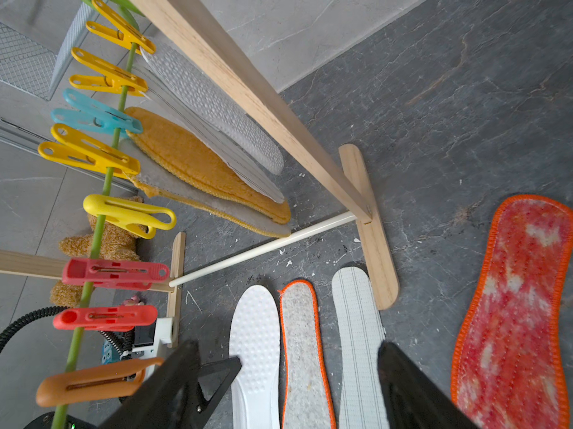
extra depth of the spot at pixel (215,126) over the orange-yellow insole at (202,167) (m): 0.047
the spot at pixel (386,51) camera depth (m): 0.387
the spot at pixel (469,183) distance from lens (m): 0.270
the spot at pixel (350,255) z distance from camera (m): 0.324
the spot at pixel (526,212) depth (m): 0.229
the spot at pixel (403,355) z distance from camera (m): 0.080
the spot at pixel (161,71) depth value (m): 0.239
